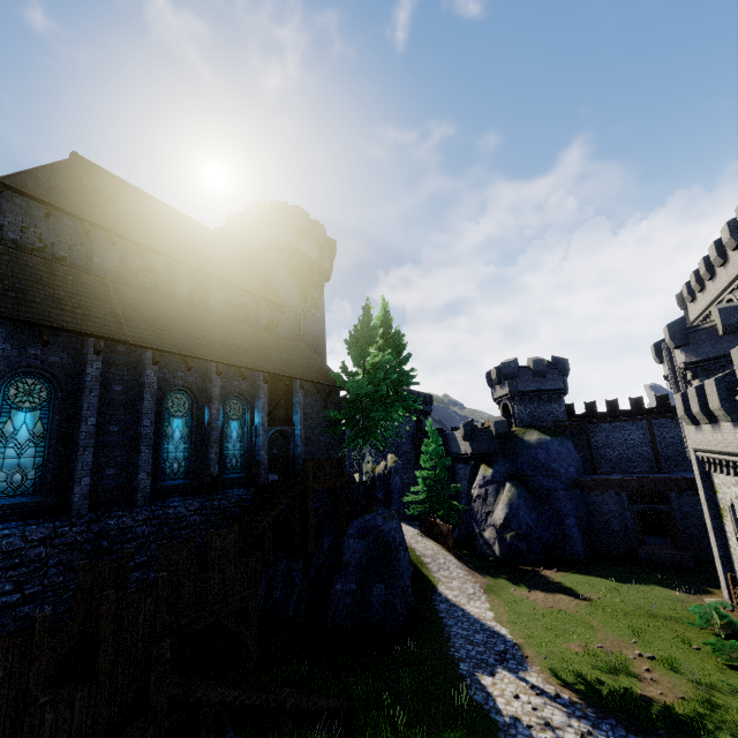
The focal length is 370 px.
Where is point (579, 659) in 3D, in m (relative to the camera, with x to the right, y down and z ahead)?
(9.21, 12.69, 16.14)

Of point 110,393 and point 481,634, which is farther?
point 481,634

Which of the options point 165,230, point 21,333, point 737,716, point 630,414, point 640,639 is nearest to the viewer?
point 21,333

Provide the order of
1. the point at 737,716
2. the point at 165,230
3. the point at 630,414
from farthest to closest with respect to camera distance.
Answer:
1. the point at 630,414
2. the point at 165,230
3. the point at 737,716

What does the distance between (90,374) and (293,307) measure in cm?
1699

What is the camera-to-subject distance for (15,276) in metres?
12.1

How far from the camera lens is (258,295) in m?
24.5

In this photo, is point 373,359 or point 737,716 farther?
point 373,359

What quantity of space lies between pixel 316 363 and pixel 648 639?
75.1 feet

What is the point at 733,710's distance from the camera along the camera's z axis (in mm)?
12664

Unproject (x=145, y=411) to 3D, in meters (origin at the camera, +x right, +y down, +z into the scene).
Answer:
(-8.49, 1.60, 14.04)

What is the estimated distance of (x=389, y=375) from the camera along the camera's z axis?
23203 mm

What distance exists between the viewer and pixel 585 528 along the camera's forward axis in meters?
29.9

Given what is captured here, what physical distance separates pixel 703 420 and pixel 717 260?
62.2 ft

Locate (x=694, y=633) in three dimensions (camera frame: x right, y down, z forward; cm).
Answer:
(1549, 1258, 1755)

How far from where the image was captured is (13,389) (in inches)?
440

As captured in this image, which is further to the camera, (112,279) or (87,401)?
(112,279)

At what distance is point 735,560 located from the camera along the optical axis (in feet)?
64.7

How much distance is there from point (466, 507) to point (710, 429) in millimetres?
21003

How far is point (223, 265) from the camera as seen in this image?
2358cm

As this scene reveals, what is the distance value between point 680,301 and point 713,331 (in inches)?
639

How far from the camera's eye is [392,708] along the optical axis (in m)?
13.3

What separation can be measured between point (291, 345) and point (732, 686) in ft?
81.4
